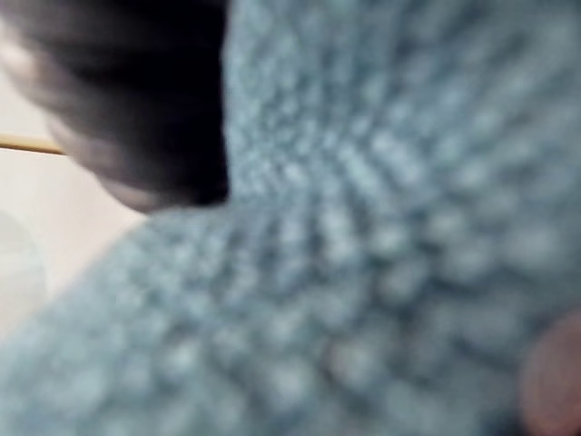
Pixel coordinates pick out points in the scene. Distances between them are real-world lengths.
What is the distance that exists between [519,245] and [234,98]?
0.228 feet

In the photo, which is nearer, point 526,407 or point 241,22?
point 526,407

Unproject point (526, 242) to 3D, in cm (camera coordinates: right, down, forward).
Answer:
(4.6, 0.3, 5.1)

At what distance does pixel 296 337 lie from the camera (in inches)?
2.22

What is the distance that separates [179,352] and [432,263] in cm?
5.7

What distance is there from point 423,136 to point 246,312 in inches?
1.95

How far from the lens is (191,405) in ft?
0.170

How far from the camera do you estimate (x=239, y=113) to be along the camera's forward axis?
7.0 cm

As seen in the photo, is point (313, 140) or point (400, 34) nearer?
point (400, 34)

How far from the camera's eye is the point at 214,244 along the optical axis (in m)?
0.068

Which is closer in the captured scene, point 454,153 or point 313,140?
point 454,153

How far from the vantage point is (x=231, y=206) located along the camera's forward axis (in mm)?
74

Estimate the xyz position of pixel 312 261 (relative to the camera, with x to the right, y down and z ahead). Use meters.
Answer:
(0.007, 0.008, 0.065)

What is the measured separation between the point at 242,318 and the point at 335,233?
29 millimetres

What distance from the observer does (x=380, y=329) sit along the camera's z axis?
5.5 centimetres

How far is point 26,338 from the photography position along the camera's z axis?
77mm

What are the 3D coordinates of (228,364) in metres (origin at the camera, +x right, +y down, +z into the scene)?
(-0.011, 0.028, 0.055)

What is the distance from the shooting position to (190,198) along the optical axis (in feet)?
0.273

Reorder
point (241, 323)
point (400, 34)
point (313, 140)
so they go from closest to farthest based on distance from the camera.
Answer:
point (400, 34) < point (241, 323) < point (313, 140)

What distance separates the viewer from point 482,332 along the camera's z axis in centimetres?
5.1

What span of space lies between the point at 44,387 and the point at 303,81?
0.098 m

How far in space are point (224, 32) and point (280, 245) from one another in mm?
54

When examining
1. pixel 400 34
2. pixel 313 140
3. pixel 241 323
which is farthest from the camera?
pixel 313 140
